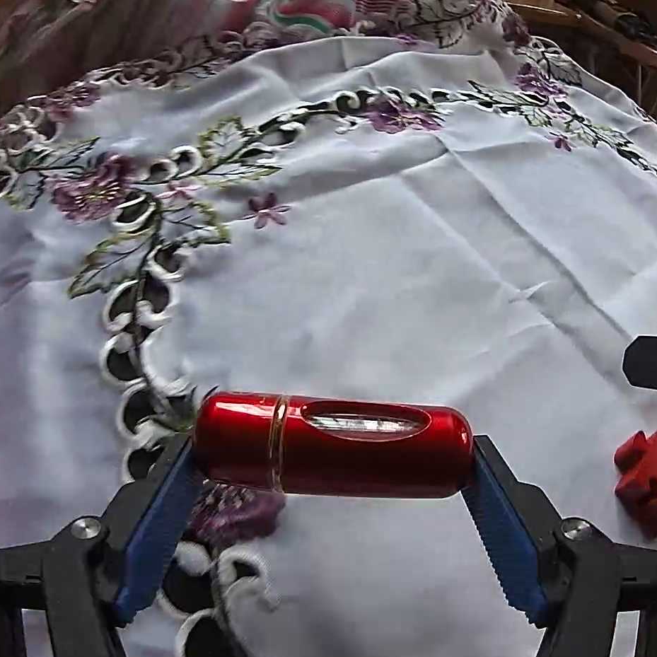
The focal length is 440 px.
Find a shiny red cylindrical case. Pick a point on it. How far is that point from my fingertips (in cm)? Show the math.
Where the fingertips would meet: pixel (329, 438), depth ≈ 13.1 cm
Shiny red cylindrical case: pixel (288, 443), depth ≈ 10.1 cm
Forward = object depth - fingertip depth = 10.1 - 13.1 = -3.0 cm
Right of the fingertips ≈ -1.0 cm
Down from the fingertips ≈ -0.6 cm
Total distance = √(forward² + right² + down²) = √((-3.0)² + (-1.0)² + (-0.6)²) = 3.2 cm
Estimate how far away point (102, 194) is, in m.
0.248
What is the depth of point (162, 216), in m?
0.236
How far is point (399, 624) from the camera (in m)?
0.120
